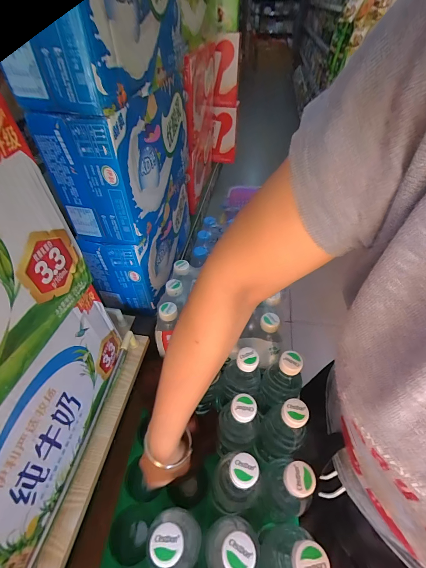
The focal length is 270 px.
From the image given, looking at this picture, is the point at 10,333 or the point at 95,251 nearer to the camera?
the point at 10,333

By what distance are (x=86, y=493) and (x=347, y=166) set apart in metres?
0.470

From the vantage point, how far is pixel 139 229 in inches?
17.62

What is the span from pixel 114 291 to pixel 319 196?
46.3 centimetres

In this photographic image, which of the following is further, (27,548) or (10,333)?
(27,548)

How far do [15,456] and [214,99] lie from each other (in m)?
1.140

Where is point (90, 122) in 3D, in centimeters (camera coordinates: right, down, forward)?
(-14.9, -19.6, 33.0)

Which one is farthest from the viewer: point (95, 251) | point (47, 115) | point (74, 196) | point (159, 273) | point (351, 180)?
point (159, 273)

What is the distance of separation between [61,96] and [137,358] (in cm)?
39.5

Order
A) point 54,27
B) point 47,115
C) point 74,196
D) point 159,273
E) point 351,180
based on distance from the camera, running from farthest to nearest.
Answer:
1. point 159,273
2. point 74,196
3. point 47,115
4. point 54,27
5. point 351,180

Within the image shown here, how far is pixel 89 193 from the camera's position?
0.403m

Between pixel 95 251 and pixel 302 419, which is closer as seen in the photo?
pixel 302 419

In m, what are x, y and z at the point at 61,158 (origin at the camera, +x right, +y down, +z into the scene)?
(-0.207, -0.172, 0.371)

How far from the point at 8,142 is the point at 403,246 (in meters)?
0.284

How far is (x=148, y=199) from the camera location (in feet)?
1.509

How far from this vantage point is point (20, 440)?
269mm

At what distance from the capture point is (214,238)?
2.203 ft

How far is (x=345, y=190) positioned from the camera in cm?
16.8

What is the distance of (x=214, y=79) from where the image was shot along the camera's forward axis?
0.914 metres

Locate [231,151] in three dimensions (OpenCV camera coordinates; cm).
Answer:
(7.9, -57.9, 118.7)

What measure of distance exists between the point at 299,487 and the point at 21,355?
0.314 meters

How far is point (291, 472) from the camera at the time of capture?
0.304m

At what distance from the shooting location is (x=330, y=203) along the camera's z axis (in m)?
0.177
